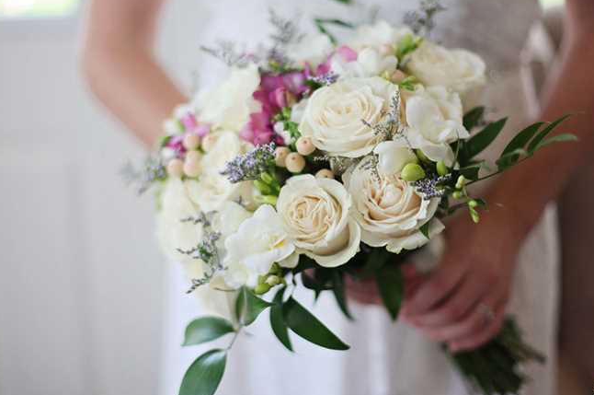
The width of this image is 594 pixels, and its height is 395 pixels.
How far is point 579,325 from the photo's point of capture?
4.09 ft

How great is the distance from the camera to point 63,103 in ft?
4.75

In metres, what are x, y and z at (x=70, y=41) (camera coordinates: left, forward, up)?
(0.56, 1.41, 0.38)

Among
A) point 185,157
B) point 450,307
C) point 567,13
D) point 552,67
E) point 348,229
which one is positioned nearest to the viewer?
point 348,229

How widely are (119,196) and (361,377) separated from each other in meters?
0.86

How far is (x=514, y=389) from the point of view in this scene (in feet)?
2.69

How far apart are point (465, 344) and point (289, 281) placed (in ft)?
0.84

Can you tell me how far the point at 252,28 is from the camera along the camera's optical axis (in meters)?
0.88

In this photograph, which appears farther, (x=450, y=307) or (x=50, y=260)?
(x=50, y=260)

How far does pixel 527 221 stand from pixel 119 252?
3.63ft

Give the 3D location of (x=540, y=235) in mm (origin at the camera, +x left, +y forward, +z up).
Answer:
(-427, 997, -66)

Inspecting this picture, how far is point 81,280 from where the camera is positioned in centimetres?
156

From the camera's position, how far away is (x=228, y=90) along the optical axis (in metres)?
0.56

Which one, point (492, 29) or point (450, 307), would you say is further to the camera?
point (492, 29)

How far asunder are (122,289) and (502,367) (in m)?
1.06

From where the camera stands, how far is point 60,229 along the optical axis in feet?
4.97

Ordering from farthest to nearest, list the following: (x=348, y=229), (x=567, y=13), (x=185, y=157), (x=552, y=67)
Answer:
(x=552, y=67) → (x=567, y=13) → (x=185, y=157) → (x=348, y=229)

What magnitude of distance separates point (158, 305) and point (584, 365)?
1.06 metres

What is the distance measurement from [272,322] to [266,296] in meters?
0.31

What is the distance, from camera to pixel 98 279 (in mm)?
1545

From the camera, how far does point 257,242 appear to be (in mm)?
461

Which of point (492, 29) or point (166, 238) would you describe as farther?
point (492, 29)

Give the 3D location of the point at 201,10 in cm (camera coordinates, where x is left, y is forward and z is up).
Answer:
(23, 138, 45)
